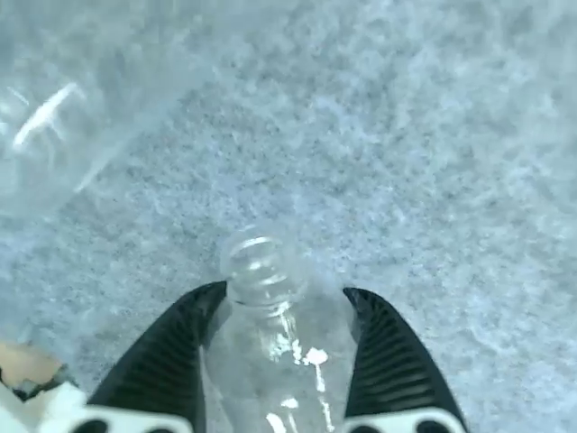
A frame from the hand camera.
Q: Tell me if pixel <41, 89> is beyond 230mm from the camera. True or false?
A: False.
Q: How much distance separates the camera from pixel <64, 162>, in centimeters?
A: 11.5cm.
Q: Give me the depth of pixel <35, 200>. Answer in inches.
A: 4.8in.
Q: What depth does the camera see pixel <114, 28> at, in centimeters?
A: 9.8cm.
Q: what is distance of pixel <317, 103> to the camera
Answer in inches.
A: 4.0in.
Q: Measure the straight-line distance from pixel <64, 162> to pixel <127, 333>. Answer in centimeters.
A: 6.2cm.
